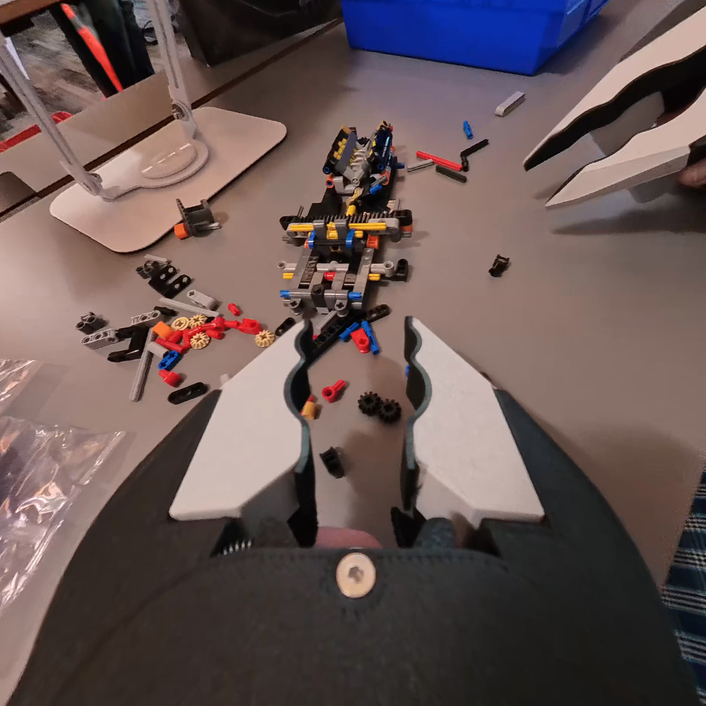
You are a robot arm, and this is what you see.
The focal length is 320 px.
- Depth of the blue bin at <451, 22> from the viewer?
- 35.3 cm
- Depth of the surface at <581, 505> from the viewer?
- 6.2 cm
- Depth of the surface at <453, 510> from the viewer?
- 6.4 cm
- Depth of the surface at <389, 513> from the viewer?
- 15.2 cm
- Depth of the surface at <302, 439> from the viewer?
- 7.7 cm
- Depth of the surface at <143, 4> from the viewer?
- 293.9 cm
